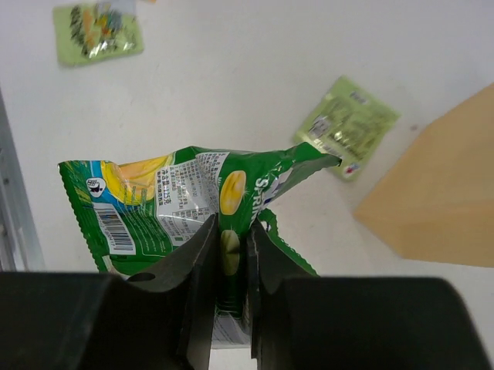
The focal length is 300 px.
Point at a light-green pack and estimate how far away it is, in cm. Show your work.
Pixel: (349, 123)
Edge pixels: (315, 107), (375, 149)
Apparent size = sqrt((375 - 315)^2 + (149 - 107)^2) = 73 px
True size: about 8.9 cm
Distance from the camera = focal length * true size / apparent size = 300 * 8.9 / 73 = 36.6 cm
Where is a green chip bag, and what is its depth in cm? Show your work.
Pixel: (93, 32)
Edge pixels: (56, 37), (138, 26)
Apparent size = sqrt((138 - 56)^2 + (37 - 26)^2) = 83 px
True size: about 11.0 cm
Distance from the camera = focal length * true size / apparent size = 300 * 11.0 / 83 = 39.8 cm
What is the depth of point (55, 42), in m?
0.394
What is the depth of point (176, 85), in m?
0.387
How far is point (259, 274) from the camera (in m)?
0.078
